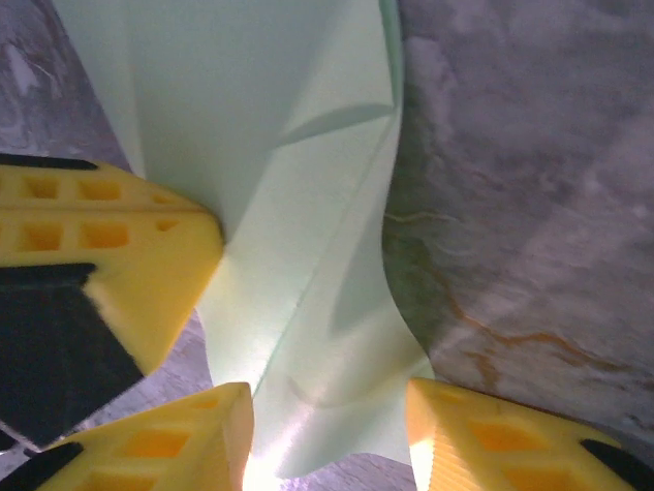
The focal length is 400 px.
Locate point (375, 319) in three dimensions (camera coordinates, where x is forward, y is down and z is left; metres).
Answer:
(0.091, 0.017, -0.011)

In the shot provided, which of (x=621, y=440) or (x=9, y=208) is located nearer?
(x=621, y=440)

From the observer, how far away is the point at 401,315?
8.6cm

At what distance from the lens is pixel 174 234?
0.098 meters

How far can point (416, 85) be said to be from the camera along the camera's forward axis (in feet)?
0.213

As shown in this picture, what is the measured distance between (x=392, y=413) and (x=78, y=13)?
142mm

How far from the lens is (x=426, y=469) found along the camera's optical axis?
0.264 ft

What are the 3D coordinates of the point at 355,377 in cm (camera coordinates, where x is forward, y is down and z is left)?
(10.1, 3.3, -0.7)

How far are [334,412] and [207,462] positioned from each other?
0.055 meters

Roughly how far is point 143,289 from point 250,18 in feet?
0.200

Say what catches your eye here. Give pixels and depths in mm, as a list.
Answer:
- paper (305, 205): 91 mm

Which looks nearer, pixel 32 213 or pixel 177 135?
pixel 32 213

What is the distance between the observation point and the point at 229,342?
139mm

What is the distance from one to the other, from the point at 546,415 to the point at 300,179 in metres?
0.066

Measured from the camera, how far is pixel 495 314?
72 mm

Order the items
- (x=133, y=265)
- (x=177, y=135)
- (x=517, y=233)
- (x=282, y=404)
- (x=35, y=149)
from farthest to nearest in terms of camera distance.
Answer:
(x=35, y=149), (x=282, y=404), (x=177, y=135), (x=133, y=265), (x=517, y=233)

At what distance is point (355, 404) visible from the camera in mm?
106

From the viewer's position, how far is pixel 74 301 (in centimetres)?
7.8
